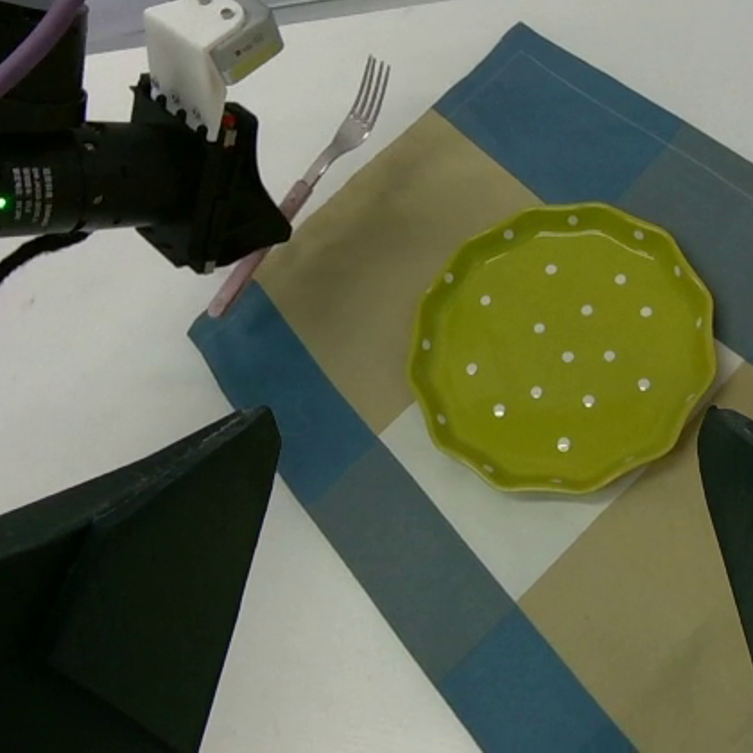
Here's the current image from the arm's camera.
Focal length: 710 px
Question: Is the green plate @ (x=563, y=357) within 20 centimetres of the gripper's fingertips, taking the shortest straight path? Yes or no?
Answer: no

Question: Would going 3 centimetres forward take the gripper's fingertips beyond the blue-and-tan placemat @ (x=571, y=623)? Yes or no?
Answer: no

Question: Left or right in the image: which way should the blue-and-tan placemat @ (x=571, y=623) be moved to line up with the gripper?
Answer: left

Question: Tell me whether the blue-and-tan placemat @ (x=571, y=623) needs to go down or up in the image to reach the green plate @ (x=563, y=357).
Answer: up

